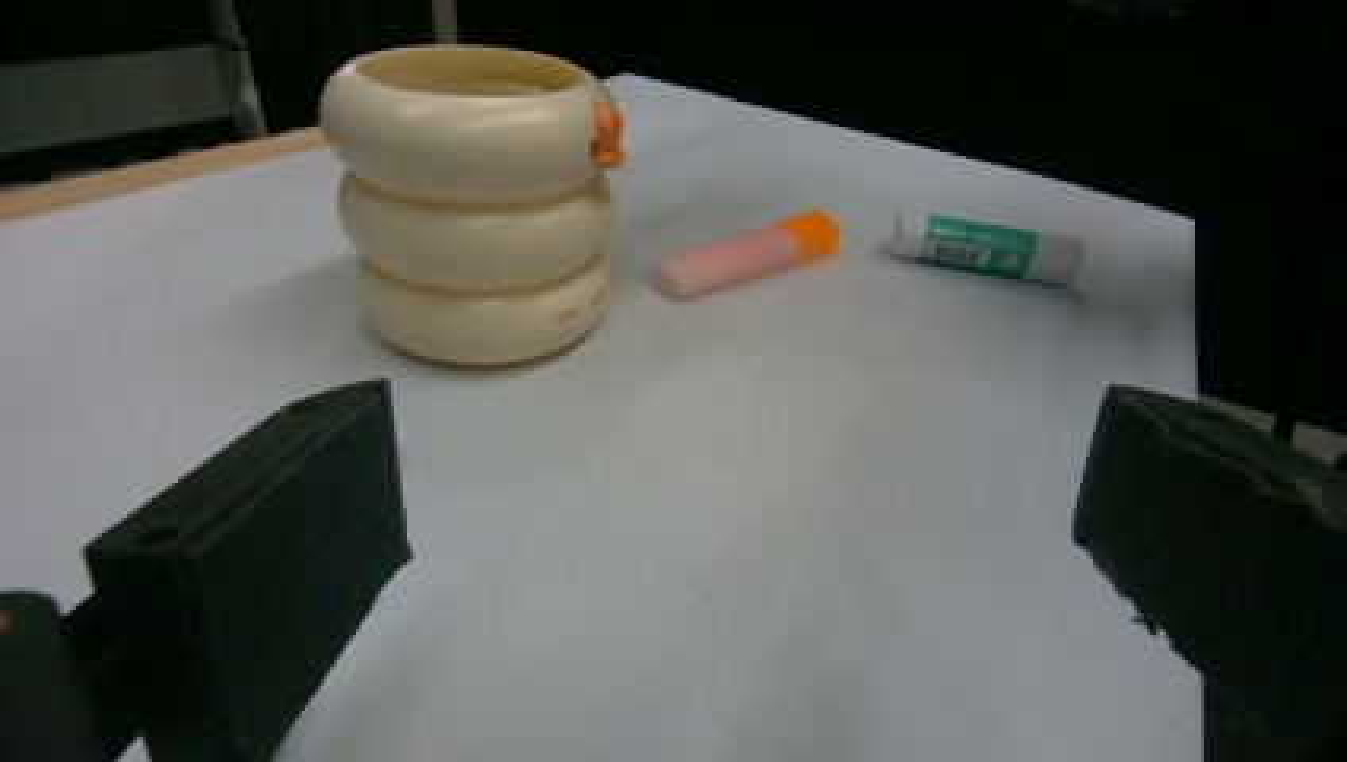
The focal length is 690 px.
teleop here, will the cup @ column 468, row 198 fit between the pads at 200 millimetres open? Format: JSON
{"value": true}

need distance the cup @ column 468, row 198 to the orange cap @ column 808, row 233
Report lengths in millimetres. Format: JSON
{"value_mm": 202}

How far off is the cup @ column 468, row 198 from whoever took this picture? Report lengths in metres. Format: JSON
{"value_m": 0.22}

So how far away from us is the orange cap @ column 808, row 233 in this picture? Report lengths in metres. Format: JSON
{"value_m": 0.37}

